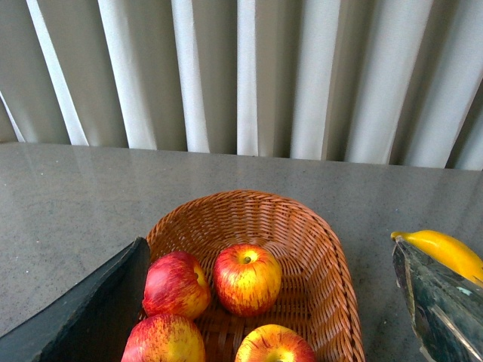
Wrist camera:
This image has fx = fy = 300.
the wicker basket at (315, 305) left or right of hand:
right
TCP to the wicker basket at (315, 305) along tool axis:
13.7 cm
